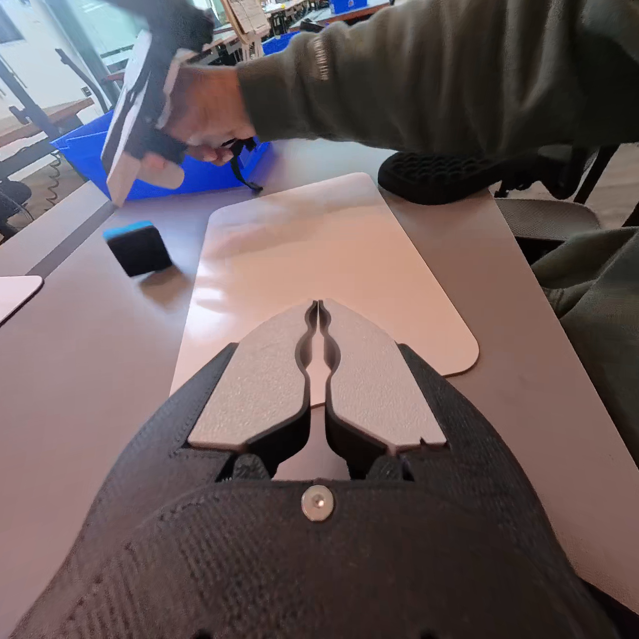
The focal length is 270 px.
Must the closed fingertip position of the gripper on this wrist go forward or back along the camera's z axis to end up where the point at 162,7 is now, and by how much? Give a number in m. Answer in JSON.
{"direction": "forward", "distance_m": 0.069}

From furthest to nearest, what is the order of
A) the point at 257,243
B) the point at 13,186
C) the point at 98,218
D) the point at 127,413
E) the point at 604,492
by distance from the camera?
the point at 13,186 > the point at 98,218 > the point at 257,243 > the point at 127,413 > the point at 604,492

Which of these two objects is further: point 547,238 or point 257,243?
point 547,238

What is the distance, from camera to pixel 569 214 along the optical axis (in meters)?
0.371

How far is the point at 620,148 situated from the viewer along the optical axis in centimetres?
159.7

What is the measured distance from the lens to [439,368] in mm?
182

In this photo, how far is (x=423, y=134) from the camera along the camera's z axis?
0.263m

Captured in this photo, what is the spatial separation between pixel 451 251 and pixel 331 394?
22.8cm

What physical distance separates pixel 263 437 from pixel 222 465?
0.034 feet

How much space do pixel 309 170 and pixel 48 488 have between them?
0.453 metres

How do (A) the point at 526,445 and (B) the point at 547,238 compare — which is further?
(B) the point at 547,238

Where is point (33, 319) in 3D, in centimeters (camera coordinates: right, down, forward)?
(-32.8, 0.0, 30.8)

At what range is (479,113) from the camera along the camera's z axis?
23.5 cm

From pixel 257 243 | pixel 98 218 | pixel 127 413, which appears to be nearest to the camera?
pixel 127 413

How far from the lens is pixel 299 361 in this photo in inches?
3.51

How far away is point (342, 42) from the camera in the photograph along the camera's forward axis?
23.5cm

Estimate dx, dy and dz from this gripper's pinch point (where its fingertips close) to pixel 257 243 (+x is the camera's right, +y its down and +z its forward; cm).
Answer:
(-7.3, -8.2, 17.3)

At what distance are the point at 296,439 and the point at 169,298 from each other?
0.268 metres

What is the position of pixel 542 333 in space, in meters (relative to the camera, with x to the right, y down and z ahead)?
(0.154, 0.010, 0.185)

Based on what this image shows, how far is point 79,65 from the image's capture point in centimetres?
437.3

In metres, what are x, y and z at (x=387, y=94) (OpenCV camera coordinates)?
(0.062, -0.203, 0.243)

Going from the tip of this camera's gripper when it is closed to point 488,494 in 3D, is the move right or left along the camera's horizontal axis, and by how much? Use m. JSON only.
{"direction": "right", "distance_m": 0.035}

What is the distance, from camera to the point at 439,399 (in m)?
0.076

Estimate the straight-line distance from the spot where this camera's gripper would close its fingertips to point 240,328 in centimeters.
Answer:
11.8

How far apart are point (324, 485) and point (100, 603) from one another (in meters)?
0.037

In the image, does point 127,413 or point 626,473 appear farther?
point 127,413

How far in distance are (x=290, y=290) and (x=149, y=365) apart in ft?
0.457
